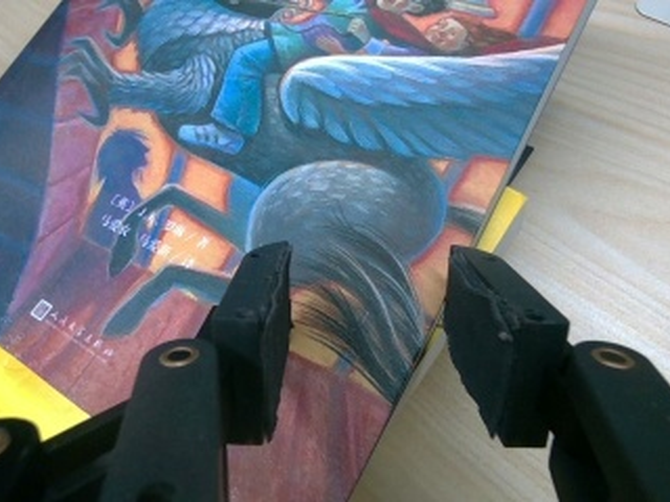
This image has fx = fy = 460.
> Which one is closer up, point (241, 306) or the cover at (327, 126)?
Point (241, 306).
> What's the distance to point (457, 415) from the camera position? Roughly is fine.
16 cm.
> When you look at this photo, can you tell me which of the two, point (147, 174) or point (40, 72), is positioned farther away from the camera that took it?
Point (40, 72).
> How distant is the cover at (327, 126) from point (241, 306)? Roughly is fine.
8 cm.
